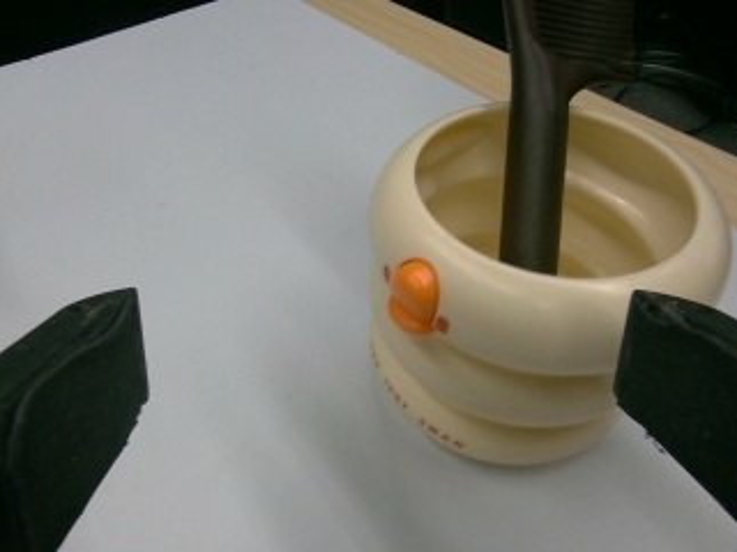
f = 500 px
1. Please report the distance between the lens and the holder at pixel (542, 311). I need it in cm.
12.4cm.
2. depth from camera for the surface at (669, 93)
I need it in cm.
164.5cm.
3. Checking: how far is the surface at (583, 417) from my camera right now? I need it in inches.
6.2in.
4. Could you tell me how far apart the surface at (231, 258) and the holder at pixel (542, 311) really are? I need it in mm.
180mm.
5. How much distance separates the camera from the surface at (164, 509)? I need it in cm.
18.0cm.
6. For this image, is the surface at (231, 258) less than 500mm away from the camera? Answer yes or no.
Yes.
